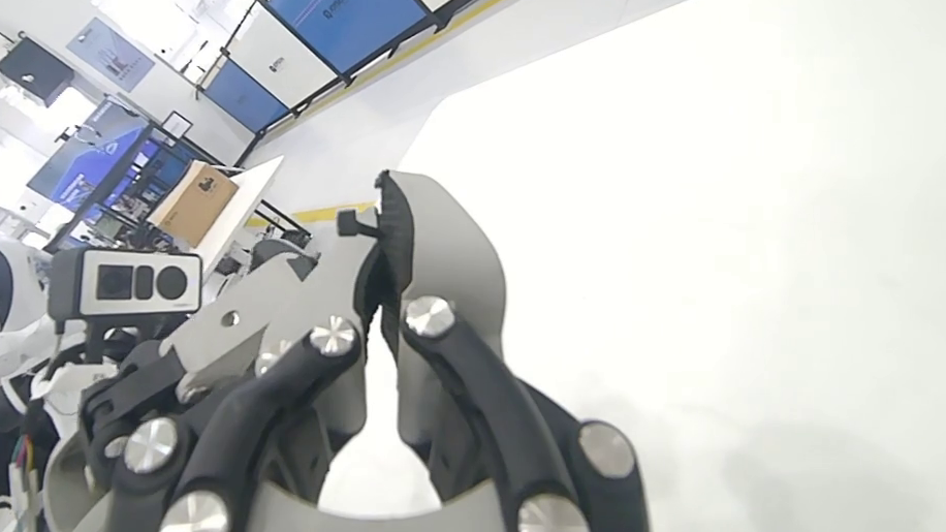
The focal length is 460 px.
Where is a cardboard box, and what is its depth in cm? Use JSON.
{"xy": [198, 198], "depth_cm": 176.8}
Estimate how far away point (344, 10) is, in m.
3.344
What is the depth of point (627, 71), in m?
0.425
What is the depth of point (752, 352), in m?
0.227
